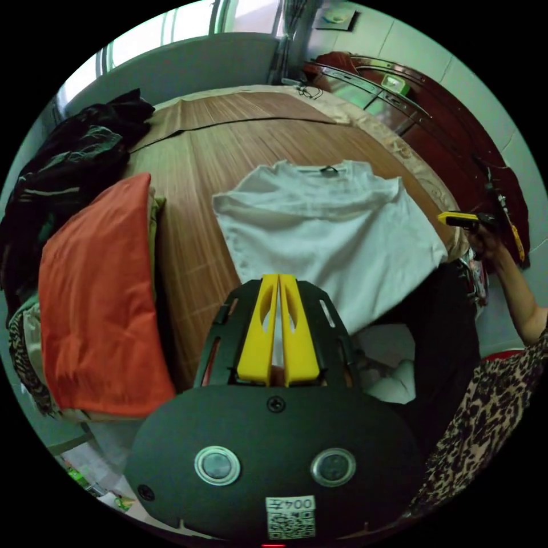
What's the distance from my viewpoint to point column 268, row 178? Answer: around 37.4 cm
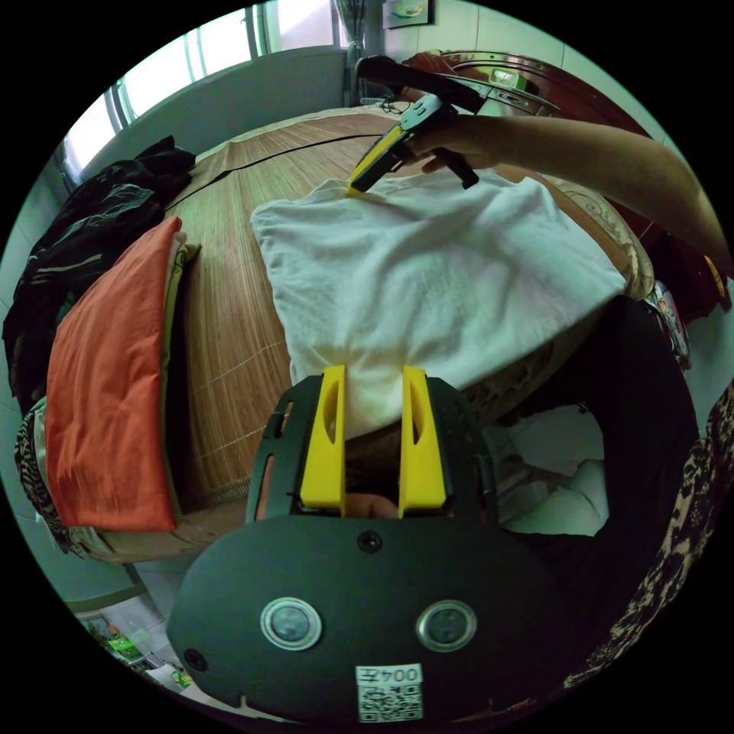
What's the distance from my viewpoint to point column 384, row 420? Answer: around 19.2 cm
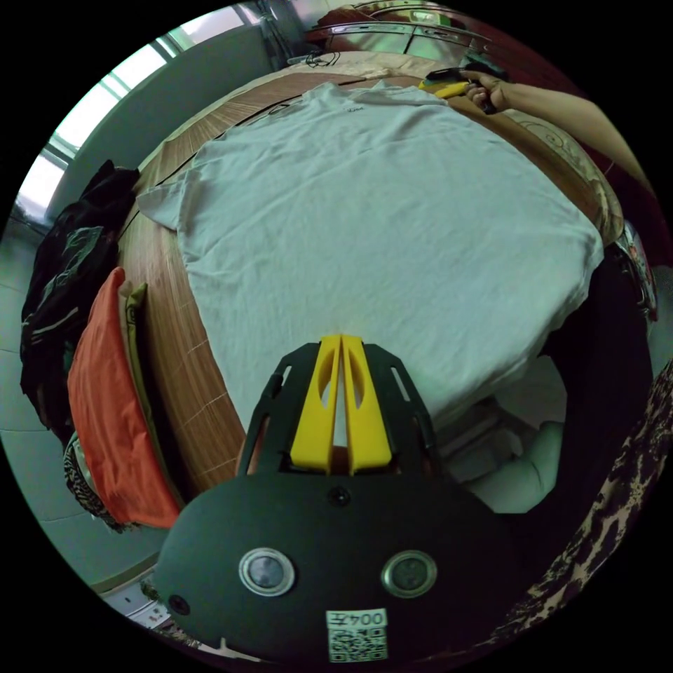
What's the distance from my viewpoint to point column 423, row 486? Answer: around 4.7 cm
